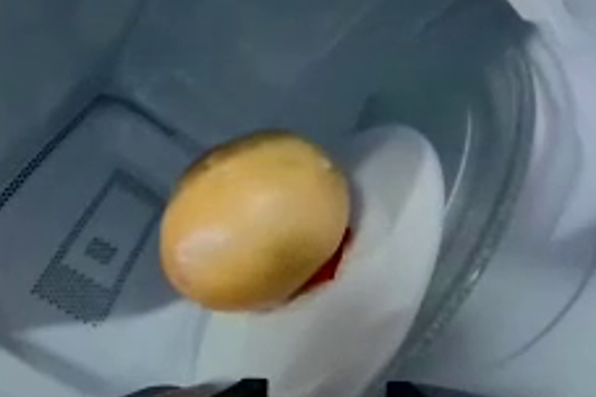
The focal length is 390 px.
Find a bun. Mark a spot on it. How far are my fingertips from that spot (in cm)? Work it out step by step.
Where the fingertips would meet: at (306, 372), depth: about 10.7 cm
Bun: at (257, 215), depth: about 14.1 cm
Ahead = object depth - fingertip depth = 14.1 - 10.7 = 3.4 cm
Right of the fingertips: about -1.9 cm
Down from the fingertips: about -4.3 cm
Distance = sqrt(ahead^2 + right^2 + down^2) = sqrt(3.4^2 + (-1.9)^2 + (-4.3)^2) = 5.8 cm
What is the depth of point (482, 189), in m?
0.121
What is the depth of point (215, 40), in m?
0.301
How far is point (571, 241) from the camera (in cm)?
9.3
